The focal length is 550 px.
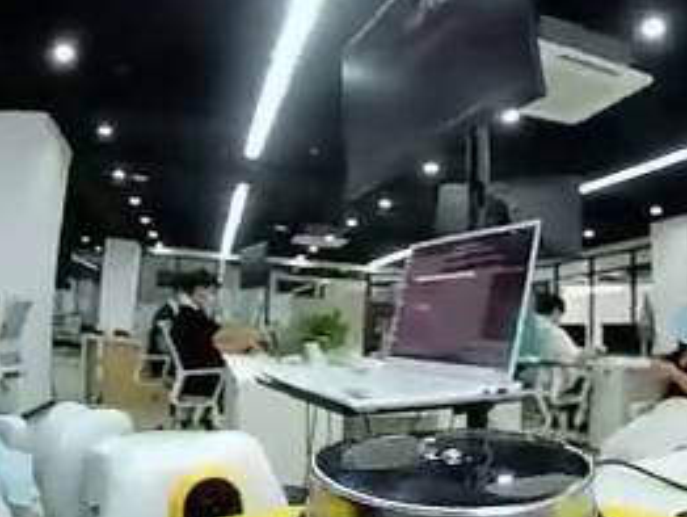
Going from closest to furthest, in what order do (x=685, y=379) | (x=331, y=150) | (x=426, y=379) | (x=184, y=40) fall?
(x=426, y=379) < (x=685, y=379) < (x=184, y=40) < (x=331, y=150)

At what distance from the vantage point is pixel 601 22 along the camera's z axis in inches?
112.82

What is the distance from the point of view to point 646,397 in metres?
3.191

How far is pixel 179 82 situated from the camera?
4.099 metres

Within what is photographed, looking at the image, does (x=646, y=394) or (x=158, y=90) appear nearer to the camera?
(x=646, y=394)

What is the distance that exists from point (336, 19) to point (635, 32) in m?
1.867

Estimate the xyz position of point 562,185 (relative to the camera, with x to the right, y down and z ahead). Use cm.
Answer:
(85.3, -29.5, 204.6)

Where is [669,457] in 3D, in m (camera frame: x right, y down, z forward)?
(0.481, 0.307, 0.691)

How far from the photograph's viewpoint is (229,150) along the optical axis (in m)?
5.331

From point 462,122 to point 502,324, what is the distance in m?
0.292

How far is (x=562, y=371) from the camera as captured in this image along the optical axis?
3927 millimetres

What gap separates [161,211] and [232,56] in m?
3.043

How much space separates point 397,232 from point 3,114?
13.478ft

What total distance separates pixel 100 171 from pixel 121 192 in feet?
1.178

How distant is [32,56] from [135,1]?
1.269 meters

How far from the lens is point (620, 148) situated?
446.6 cm

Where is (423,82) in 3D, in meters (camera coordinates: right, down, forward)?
(0.122, -0.284, 0.856)

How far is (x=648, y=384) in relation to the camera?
3.204 m

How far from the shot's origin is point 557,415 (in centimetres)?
392.1

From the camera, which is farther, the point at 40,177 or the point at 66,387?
the point at 66,387

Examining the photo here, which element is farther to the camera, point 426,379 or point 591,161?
point 591,161

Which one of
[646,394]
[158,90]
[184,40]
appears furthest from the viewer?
[158,90]

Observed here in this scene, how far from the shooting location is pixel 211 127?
483.7 cm
